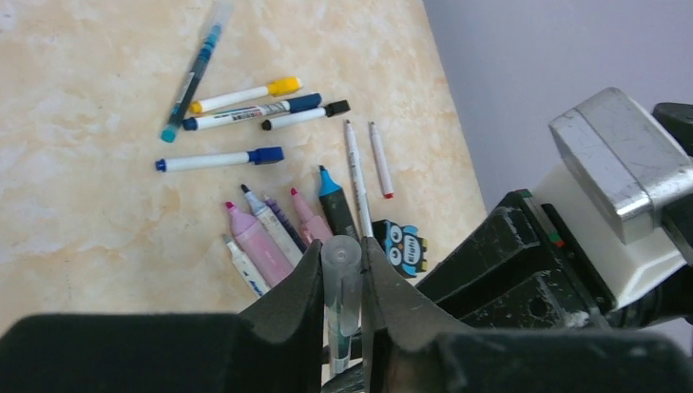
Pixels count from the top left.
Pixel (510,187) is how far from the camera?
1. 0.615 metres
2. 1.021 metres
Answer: 1.
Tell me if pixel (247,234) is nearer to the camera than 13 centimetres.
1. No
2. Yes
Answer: 1.
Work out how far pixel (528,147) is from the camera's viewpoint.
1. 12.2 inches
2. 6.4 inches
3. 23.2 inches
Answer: 3.
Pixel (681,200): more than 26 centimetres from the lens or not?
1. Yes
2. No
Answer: 2.
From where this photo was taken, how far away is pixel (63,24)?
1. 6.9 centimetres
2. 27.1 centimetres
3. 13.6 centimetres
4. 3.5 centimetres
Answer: 2.
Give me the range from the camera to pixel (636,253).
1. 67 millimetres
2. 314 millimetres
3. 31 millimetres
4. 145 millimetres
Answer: 4.
